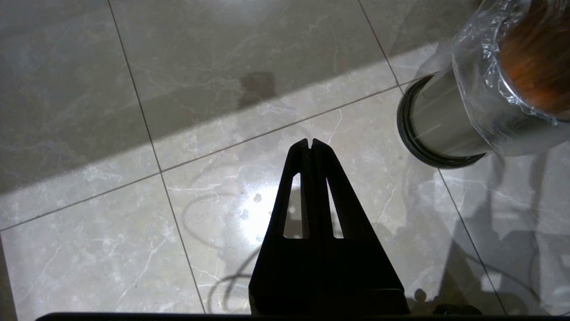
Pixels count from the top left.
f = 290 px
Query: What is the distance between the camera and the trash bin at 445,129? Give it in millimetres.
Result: 571 mm
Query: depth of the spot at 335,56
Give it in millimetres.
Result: 732 mm
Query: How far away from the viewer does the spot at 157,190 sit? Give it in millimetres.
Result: 666 mm
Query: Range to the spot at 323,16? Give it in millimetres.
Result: 753 mm
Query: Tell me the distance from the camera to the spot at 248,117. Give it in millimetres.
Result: 701 mm
